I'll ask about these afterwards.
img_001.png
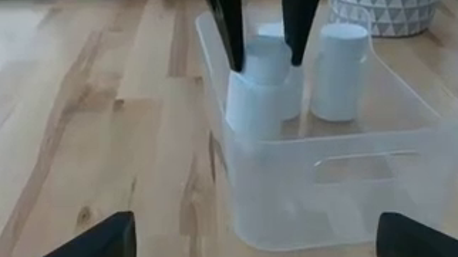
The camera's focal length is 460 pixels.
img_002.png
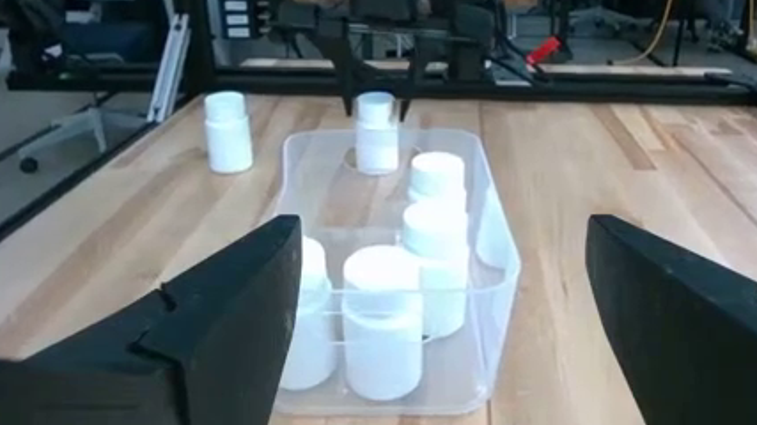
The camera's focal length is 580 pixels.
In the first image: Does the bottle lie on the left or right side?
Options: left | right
right

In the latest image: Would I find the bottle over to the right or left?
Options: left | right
left

